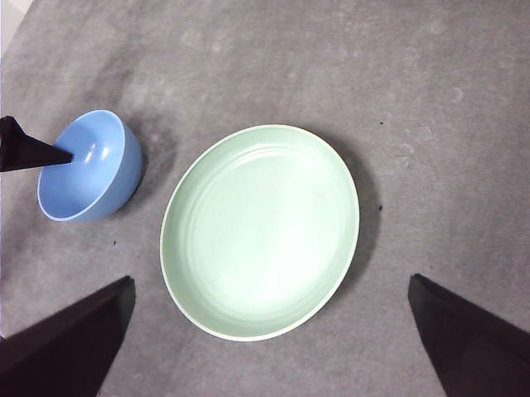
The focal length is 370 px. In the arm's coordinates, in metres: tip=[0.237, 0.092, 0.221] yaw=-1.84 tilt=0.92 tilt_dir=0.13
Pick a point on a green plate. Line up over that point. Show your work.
Green plate: pixel (260, 225)
Spot straight below the gripper: (390, 339)
Gap right in the image ≈ -0.107 m
Gap up in the image ≈ 0.105 m
Image right, in the arm's axes = (cos(yaw), sin(yaw)) = (cos(-1.84), sin(-1.84)) = (-0.266, -0.964)
Image up, in the arm's axes = (-sin(yaw), cos(yaw)) = (0.964, -0.266)
Move = gap right × image right + gap up × image up = -0.107 × (-0.266, -0.964) + 0.105 × (0.964, -0.266) = (0.130, 0.075) m
Target = tip + move = (0.237, 0.092) + (0.130, 0.075) = (0.367, 0.167) m
Distance to move = √(0.130² + 0.075²) = 0.150 m
Lined up before moving (within 0.02 m)? 0.150 ≥ 0.02, so no
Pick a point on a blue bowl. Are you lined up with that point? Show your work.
Blue bowl: pixel (85, 189)
Spot straight below the gripper: (390, 339)
Gap right in the image ≈ -0.335 m
Gap up in the image ≈ 0.181 m
Image right, in the arm's axes = (cos(yaw), sin(yaw)) = (cos(-1.84), sin(-1.84)) = (-0.266, -0.964)
Image up, in the arm's axes = (-sin(yaw), cos(yaw)) = (0.964, -0.266)
Move = gap right × image right + gap up × image up = -0.335 × (-0.266, -0.964) + 0.181 × (0.964, -0.266) = (0.264, 0.275) m
Target = tip + move = (0.237, 0.092) + (0.264, 0.275) = (0.501, 0.367) m
Distance to move = √(0.264² + 0.275²) = 0.381 m
Lined up (within 0.02 m)? 0.381 ≥ 0.02, so no
